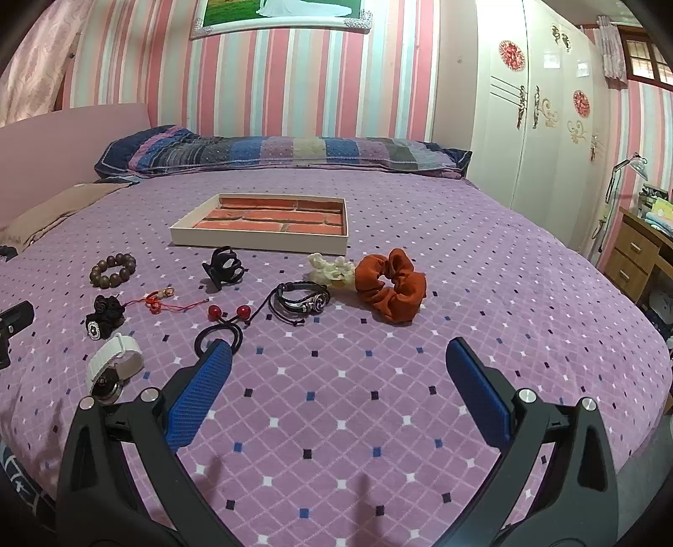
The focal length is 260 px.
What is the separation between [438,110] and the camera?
5.131 ft

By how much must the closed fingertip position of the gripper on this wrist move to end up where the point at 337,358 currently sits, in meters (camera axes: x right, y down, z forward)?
(0.001, 0.049, 0.108)

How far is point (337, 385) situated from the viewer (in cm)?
21.0

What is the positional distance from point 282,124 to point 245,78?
490 millimetres

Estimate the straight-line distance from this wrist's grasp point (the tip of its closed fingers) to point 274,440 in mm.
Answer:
112

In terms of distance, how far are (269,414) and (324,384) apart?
2.15 inches

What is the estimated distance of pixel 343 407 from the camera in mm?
191

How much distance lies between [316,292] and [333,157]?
1070mm

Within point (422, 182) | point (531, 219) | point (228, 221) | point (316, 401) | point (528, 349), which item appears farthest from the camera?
point (531, 219)

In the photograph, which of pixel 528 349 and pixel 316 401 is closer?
pixel 316 401

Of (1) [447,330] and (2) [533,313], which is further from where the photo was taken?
(2) [533,313]

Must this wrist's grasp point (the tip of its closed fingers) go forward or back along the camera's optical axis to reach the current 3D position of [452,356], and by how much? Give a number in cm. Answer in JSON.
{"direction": "back", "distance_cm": 2.7}

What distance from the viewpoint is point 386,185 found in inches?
37.94

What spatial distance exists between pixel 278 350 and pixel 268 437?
91 mm

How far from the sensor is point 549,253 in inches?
20.38

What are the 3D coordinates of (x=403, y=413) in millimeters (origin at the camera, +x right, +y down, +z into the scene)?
(56, 120, 186)

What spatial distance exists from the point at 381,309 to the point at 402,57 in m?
2.006

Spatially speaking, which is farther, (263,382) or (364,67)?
(364,67)

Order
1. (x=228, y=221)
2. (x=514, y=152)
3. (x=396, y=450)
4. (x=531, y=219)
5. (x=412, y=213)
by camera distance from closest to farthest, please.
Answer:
(x=396, y=450)
(x=228, y=221)
(x=412, y=213)
(x=514, y=152)
(x=531, y=219)

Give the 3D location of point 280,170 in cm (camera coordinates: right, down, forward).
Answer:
(-25.4, -45.3, 112.7)

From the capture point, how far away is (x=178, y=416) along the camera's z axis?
0.061 m

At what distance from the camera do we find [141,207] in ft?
2.124

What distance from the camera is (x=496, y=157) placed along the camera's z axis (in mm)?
1236

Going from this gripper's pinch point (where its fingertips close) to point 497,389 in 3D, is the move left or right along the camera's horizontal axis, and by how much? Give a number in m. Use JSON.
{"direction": "right", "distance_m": 0.053}

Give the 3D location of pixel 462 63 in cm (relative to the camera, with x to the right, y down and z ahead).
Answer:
(80.2, -129.1, 110.4)

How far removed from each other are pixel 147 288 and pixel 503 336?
0.482 metres

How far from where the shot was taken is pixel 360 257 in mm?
435
